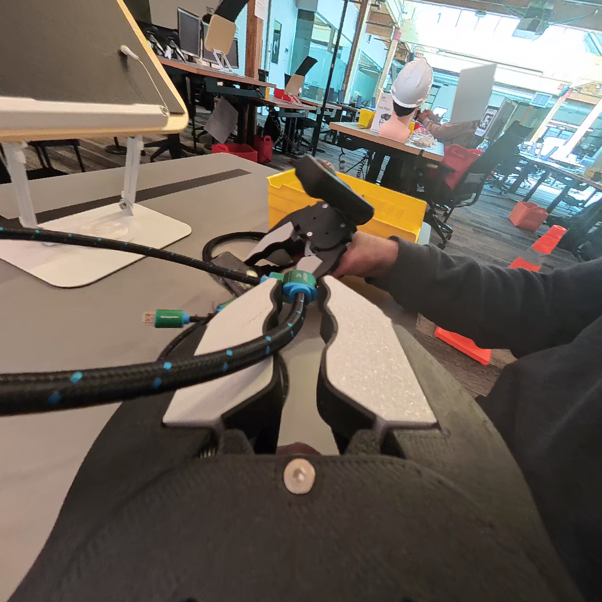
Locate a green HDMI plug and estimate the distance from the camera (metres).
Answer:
[299, 278], 0.131 metres

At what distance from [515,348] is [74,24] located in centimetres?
69.9

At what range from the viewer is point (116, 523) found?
43 mm

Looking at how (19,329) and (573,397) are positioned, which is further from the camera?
(19,329)

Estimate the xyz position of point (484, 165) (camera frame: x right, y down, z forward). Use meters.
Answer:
(1.544, -1.138, 2.125)

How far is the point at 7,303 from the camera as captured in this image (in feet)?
0.913

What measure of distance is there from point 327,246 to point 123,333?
0.821 ft

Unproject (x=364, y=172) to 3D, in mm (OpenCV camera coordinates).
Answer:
(873, -1770, 3473)

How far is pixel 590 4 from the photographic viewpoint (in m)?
4.017

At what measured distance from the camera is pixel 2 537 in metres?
0.156

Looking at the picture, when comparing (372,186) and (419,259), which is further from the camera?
(372,186)

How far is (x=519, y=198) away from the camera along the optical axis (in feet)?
16.344

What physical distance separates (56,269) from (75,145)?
1.978 m

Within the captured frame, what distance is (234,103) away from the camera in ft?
10.331

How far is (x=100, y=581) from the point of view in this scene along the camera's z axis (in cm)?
3.8

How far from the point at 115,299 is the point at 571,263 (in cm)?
412.2

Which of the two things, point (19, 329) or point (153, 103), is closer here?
point (19, 329)

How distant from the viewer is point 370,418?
0.063 meters
